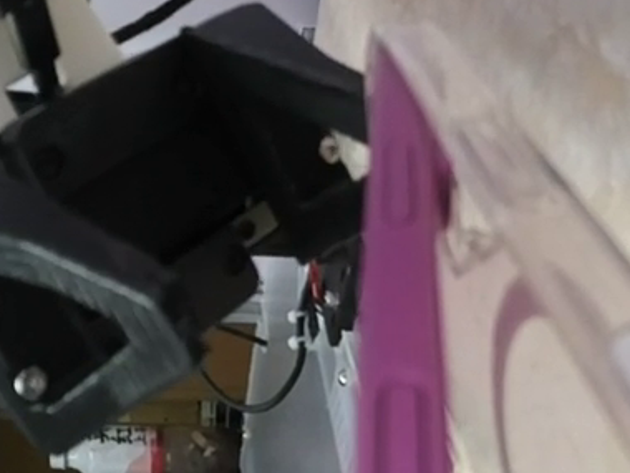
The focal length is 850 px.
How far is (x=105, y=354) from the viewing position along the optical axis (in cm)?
18.0

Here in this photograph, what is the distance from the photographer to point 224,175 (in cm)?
22.3

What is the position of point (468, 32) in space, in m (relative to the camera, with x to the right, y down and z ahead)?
(0.061, -0.082, 0.330)

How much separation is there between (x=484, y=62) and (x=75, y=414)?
0.688 ft

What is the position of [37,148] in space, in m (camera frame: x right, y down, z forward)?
(-0.064, -0.020, 0.189)

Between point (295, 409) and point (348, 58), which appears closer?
point (348, 58)

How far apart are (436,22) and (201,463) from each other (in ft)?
2.47

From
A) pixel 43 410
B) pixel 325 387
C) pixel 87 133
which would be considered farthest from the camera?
pixel 325 387

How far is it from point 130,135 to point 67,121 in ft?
0.06

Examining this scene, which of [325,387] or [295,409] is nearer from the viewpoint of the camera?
[325,387]

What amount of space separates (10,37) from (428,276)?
0.502 feet

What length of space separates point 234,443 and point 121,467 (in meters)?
0.14

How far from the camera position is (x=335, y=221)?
208 mm

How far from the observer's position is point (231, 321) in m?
0.87

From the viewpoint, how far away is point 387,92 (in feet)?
0.39

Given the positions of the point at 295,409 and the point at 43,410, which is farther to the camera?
the point at 295,409

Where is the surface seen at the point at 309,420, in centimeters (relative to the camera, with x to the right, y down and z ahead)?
(-0.5, 13.1, 59.7)

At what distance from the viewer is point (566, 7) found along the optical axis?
0.810 ft

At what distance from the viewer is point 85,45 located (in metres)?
0.21

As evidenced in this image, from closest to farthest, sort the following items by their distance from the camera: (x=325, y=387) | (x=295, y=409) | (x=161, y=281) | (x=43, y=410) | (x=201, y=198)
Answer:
(x=161, y=281) < (x=43, y=410) < (x=201, y=198) < (x=325, y=387) < (x=295, y=409)

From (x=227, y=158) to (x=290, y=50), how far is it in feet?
0.16

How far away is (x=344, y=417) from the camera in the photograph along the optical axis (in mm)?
488

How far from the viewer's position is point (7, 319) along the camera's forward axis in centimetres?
17.0
